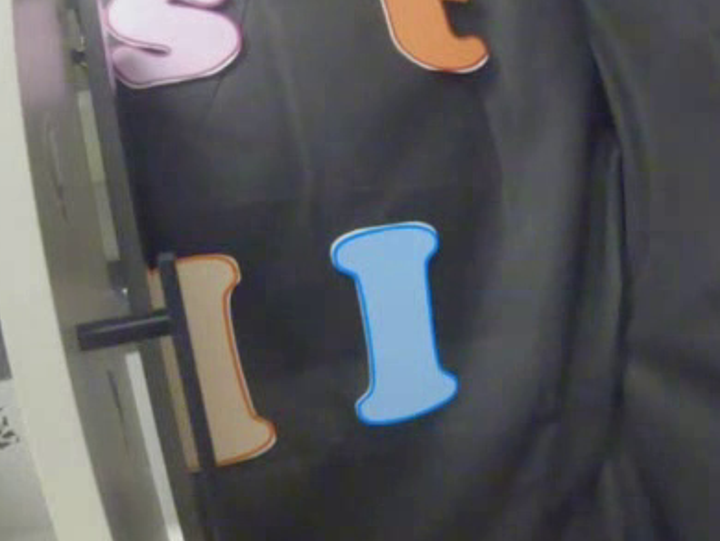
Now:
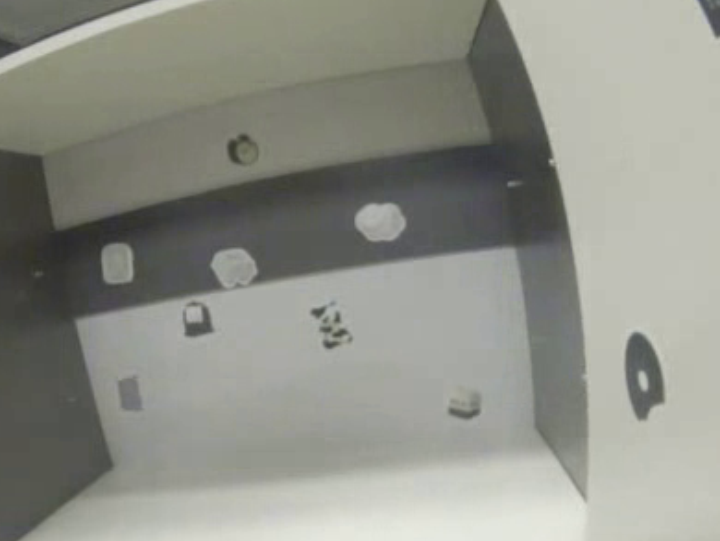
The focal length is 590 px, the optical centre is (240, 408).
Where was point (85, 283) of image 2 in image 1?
out of view
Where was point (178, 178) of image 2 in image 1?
out of view
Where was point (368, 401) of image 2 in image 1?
[36, 490]
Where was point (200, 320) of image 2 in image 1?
out of view
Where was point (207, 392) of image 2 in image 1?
out of view
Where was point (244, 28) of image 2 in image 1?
out of view
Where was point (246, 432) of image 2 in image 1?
out of view
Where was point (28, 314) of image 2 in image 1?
out of view
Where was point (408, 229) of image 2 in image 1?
hidden
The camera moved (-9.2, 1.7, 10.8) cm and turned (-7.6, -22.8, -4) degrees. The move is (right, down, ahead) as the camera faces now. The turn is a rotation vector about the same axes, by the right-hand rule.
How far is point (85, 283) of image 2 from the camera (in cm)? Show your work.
In image 1: out of view, so can't triangulate
Depth by eye ≈ 58.4 cm
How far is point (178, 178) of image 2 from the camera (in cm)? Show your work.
In image 1: out of view, so can't triangulate
Depth by eye ≈ 52.9 cm
